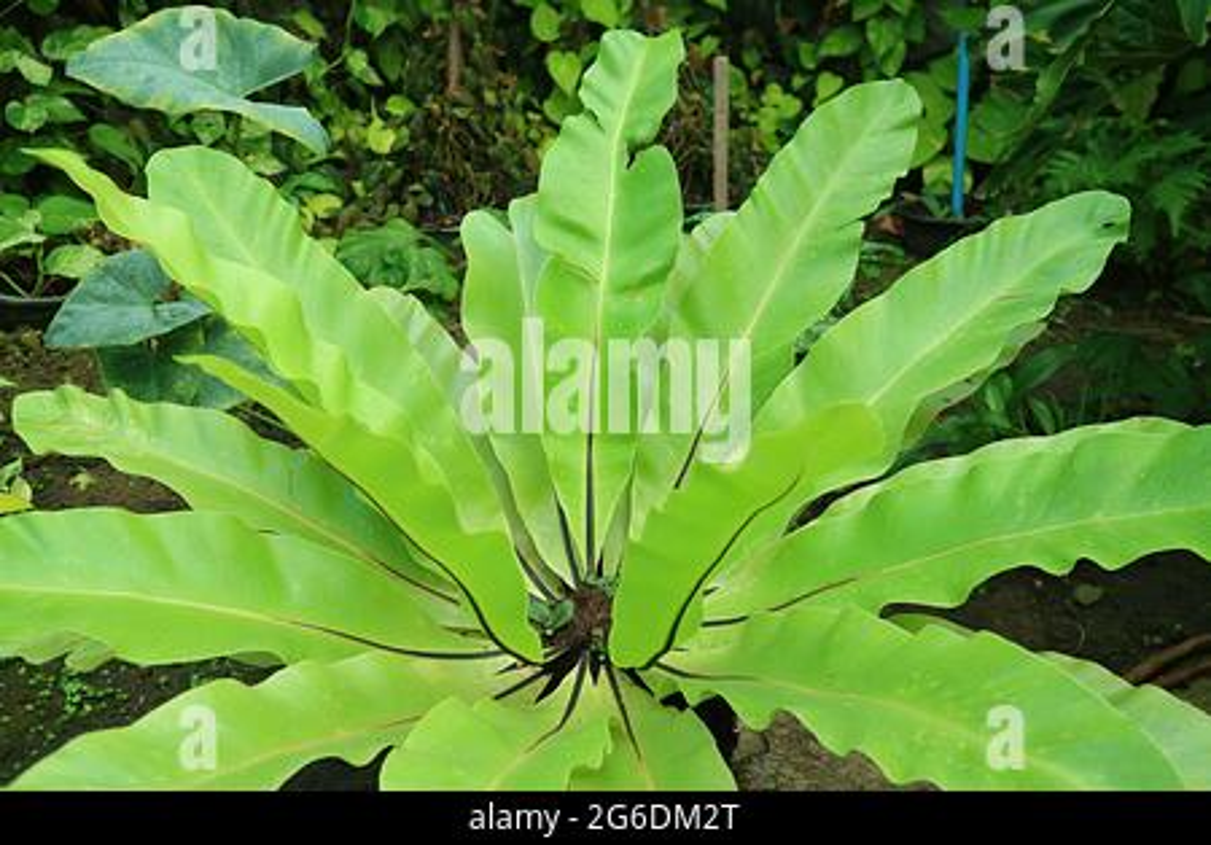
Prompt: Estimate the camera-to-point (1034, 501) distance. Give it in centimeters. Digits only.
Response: 181

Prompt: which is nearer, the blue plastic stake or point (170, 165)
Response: point (170, 165)

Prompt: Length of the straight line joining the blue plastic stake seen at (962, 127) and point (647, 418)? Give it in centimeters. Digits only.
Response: 232

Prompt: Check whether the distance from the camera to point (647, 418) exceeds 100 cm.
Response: Yes.

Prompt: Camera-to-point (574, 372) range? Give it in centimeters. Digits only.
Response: 195

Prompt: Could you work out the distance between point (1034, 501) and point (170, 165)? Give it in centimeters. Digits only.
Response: 90

